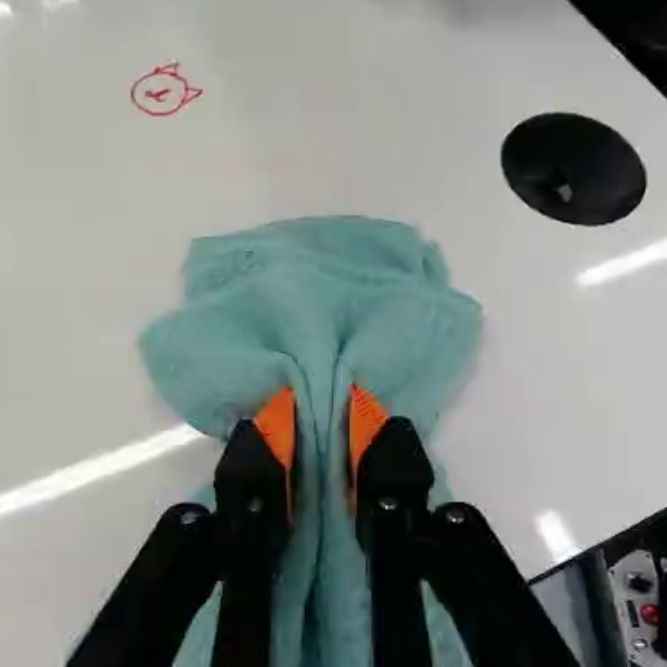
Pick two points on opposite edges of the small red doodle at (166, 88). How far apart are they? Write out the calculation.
Physical size ≈ 4.0 cm
Edges: (141, 108), (184, 76)
Apparent size = √((184 − 141)² + (108 − 76)²) = 54 px
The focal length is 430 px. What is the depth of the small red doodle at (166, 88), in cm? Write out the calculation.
Depth = focal length × physical size / apparent size = 430 × 4.0 / 54 = 31.9 cm
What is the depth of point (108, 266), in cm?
25.0
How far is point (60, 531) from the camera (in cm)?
19.8
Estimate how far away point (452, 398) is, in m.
0.219
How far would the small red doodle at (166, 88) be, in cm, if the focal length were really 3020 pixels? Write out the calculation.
Depth = focal length × physical size / apparent size = 3020 × 4.0 / 54 = 223.7 cm
